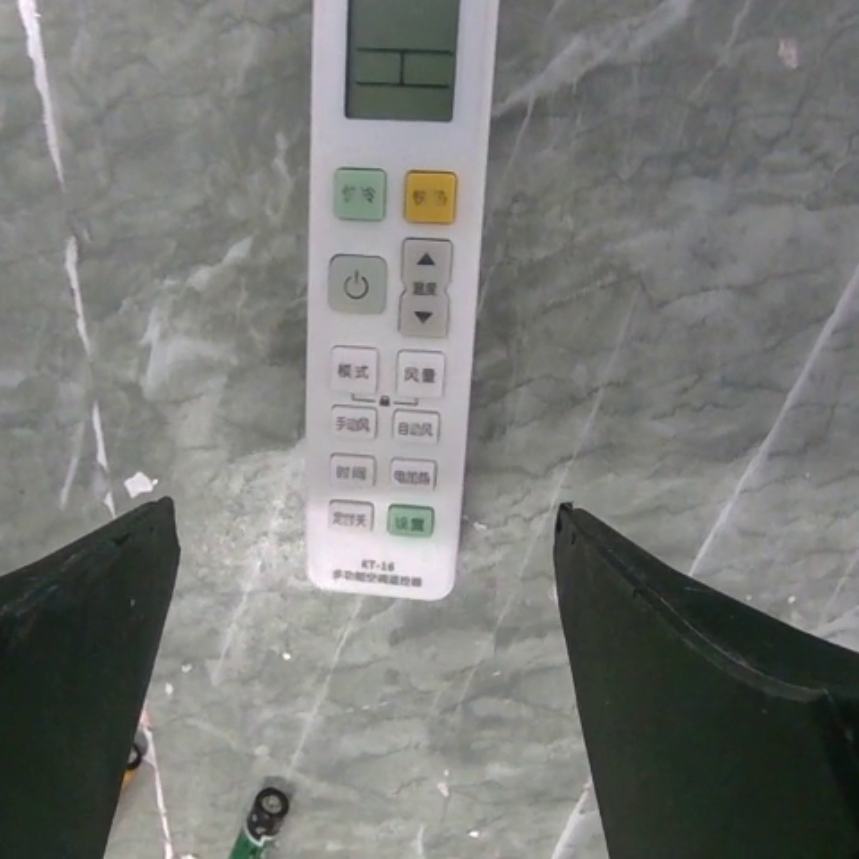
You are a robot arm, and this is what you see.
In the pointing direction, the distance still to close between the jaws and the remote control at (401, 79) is 65 millimetres.
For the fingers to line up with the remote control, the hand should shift 7 millimetres right.
